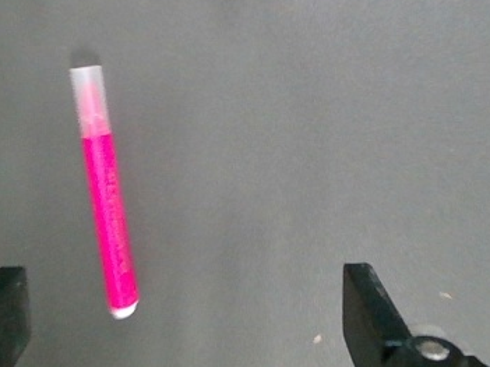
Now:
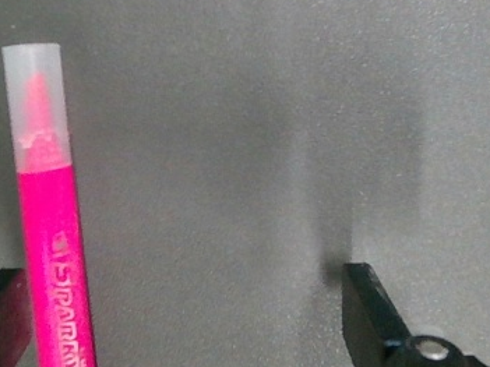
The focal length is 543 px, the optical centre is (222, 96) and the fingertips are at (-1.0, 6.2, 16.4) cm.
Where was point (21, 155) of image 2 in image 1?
[85, 127]
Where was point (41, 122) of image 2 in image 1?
[95, 107]
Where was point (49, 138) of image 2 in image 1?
[100, 116]
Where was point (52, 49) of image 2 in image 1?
[99, 69]
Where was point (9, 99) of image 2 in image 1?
[74, 94]
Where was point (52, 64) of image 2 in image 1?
[98, 78]
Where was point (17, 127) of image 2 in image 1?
[81, 112]
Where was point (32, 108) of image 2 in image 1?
[89, 99]
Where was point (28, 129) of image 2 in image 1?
[89, 113]
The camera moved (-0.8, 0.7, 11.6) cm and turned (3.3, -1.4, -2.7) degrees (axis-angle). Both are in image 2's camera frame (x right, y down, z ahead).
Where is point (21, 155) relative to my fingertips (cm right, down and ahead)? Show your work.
Same point in image 1: (85, 127)
Lens distortion: small
Corrected for the turn = (85, 127) rotated by (-3.3, 1.4, 2.7) degrees = (96, 152)
Parallax in x = 96 - 21 = 75 px
Pixels from centre = 96 - 222 = -126 px
Depth = (focal length * move right - pixels from centre * move ahead) / parallax = (543 * (-0.8) - (-126) * 11.6) / 75 = (-434.4 - (-1461.6)) / 75 = 1027.2 / 75 = 13.7 cm
Right of the camera = (x - centre x) * depth / focal length = (21 - 222) * 13.7 / 543 = -5.1 cm
Down from the camera = (y - centre y) * depth / focal length = (155 - 96) * 13.7 / 543 = 1.5 cm
Offset = (right, down, depth) - fingertips = (-5.1, 1.5, 13.7) - (-1.0, 6.2, 16.4) = (-4.1, -4.7, -2.7) cm
Between the fingers? no
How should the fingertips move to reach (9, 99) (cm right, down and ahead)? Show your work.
Same point in image 1: (74, 94)
Lens distortion: small
Corrected for the turn = (74, 94) rotated by (-3.3, 1.4, 2.7) degrees = (88, 119)
Parallax in x = 88 - 9 = 79 px
Pixels from centre = 88 - 222 = -134 px
Depth = (focal length * move right - pixels from centre * move ahead) / parallax = (543 * (-0.8) - (-134) * 11.6) / 79 = (-434.4 - (-1554.4)) / 79 = 1120 / 79 = 14.2 cm
Right of the camera = (x - centre x) * depth / focal length = (9 - 222) * 14.2 / 543 = -5.6 cm
Down from the camera = (y - centre y) * depth / focal length = (99 - 96) * 14.2 / 543 = 0.1 cm
Offset = (right, down, depth) - fingertips = (-5.6, 0.1, 14.2) - (-1.0, 6.2, 16.4) = (-4.6, -6.1, -2.2) cm
Between the fingers? no
